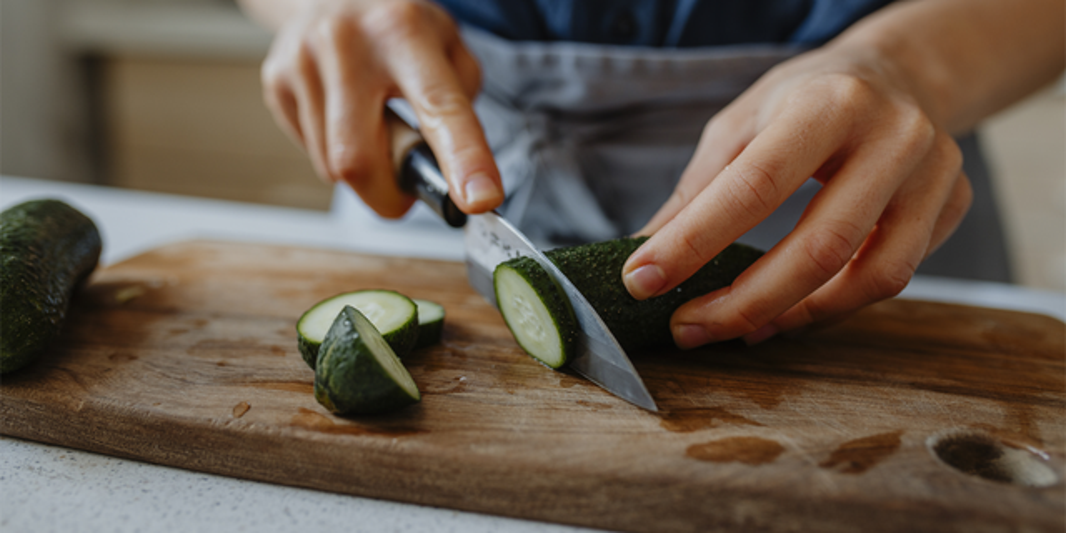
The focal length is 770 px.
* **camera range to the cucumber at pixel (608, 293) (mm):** 246
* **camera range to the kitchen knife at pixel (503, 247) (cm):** 28.1
